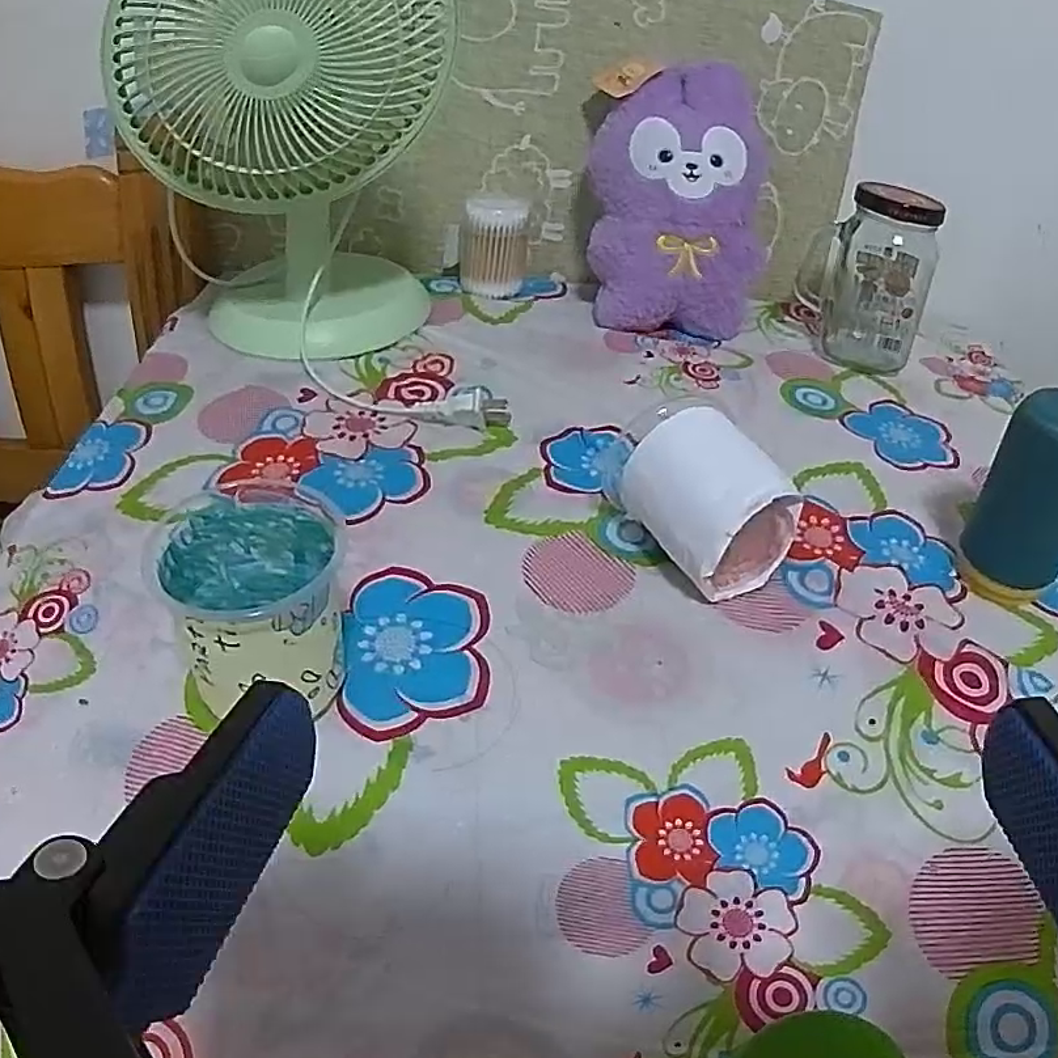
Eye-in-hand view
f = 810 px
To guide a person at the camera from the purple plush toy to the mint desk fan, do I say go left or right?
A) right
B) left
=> B) left
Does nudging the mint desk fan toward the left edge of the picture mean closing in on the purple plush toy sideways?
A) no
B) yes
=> A) no
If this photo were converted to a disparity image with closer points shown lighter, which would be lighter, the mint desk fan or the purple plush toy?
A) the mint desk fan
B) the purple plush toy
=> A) the mint desk fan
